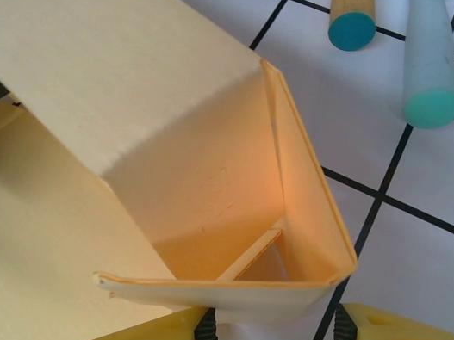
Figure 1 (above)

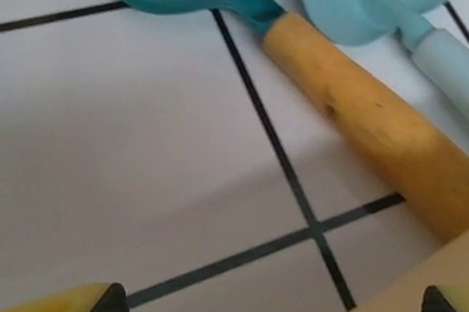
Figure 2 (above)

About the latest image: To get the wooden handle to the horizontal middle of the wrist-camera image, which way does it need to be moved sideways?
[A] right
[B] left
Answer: B
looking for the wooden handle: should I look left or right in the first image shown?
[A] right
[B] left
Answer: A
